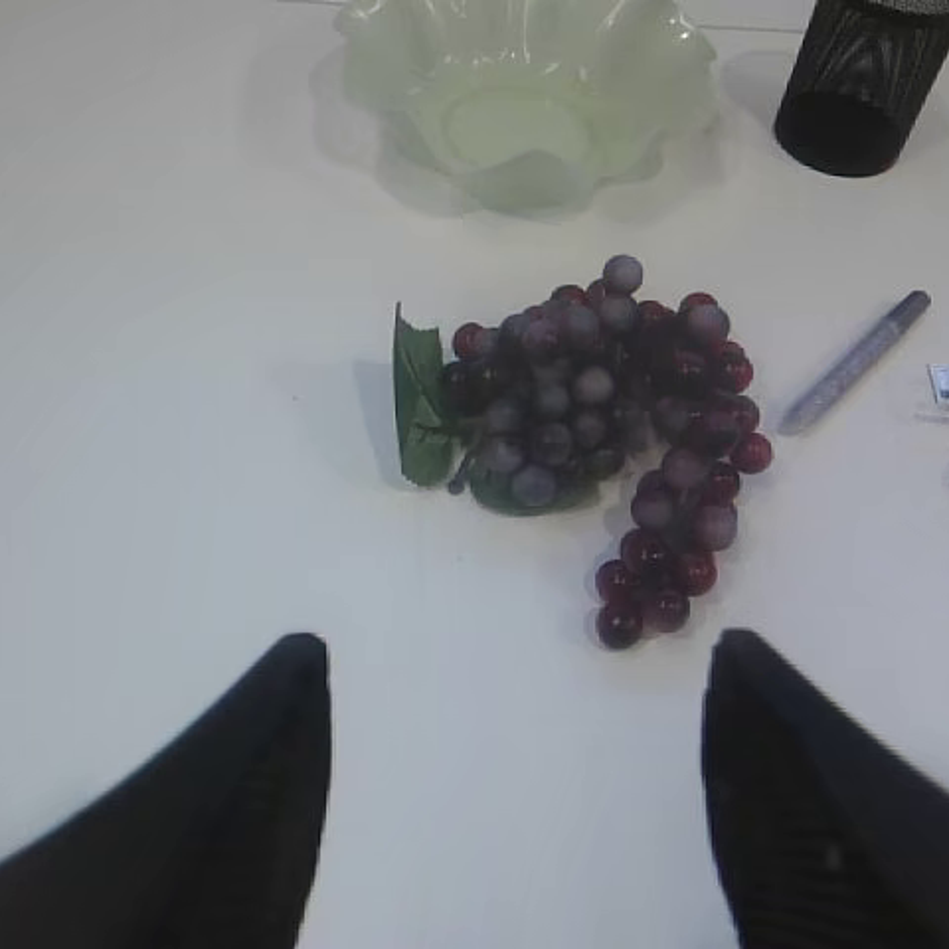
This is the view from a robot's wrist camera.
**Question:** Quick one: is the silver glue pen @ (864,354) leftward of the tool tip?
**Answer:** no

**Question:** In a straight line, how far is the grape @ (623,271) from the fingertips (mm)? Leave out the unit.
**Answer:** 335

